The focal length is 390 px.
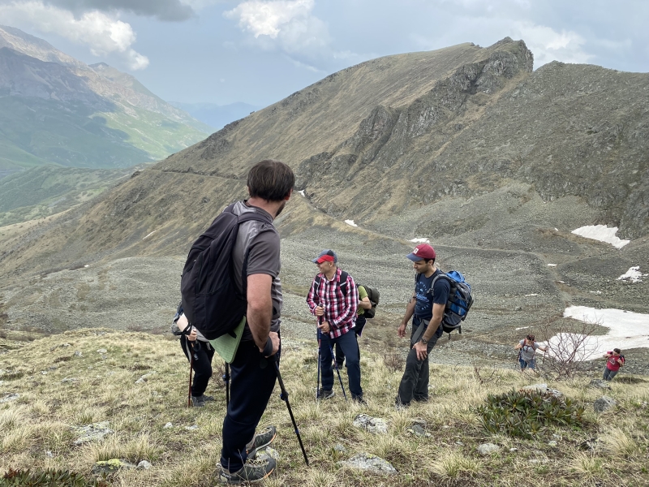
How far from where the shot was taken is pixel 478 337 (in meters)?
21.0

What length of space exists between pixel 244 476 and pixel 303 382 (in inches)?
191

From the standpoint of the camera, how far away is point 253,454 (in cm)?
376

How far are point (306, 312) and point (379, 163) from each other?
47.0 m

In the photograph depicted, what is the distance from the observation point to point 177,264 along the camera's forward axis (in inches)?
1574

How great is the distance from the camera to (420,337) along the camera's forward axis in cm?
611

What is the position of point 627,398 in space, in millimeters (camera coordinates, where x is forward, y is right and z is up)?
(5762, 4505, -2298)

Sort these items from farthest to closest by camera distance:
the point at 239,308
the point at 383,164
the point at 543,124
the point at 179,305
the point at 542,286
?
the point at 383,164 > the point at 543,124 > the point at 542,286 > the point at 179,305 > the point at 239,308

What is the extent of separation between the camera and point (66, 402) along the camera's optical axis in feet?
24.3

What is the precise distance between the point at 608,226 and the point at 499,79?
1605 inches

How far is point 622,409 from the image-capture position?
5.07 metres

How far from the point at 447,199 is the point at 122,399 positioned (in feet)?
165

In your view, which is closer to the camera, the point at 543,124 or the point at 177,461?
the point at 177,461

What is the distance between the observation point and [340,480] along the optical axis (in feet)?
11.3

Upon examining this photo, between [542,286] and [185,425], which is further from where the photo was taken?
[542,286]

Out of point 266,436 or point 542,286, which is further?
point 542,286

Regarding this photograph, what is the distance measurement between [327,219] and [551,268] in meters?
29.7

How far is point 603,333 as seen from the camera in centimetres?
1988

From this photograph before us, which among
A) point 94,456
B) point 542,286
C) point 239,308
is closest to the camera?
point 239,308

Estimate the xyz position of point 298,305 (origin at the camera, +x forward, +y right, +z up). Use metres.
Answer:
(27.94, -1.84, -4.47)

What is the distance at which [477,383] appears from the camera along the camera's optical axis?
23.6ft

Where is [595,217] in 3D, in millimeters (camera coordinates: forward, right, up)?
(39812, 27797, 2625)

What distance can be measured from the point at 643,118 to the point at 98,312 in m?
59.1
